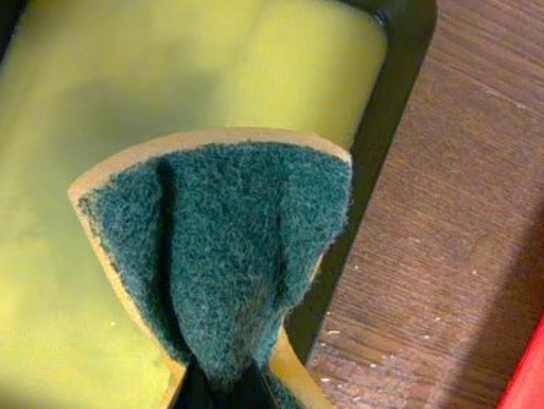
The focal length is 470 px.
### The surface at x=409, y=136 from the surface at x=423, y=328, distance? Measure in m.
0.097

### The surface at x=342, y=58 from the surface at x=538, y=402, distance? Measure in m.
0.198

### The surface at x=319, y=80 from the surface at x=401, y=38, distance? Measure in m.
0.041

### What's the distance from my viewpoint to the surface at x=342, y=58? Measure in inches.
9.4

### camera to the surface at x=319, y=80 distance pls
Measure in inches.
9.3

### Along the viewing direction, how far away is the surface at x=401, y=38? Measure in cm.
22.4

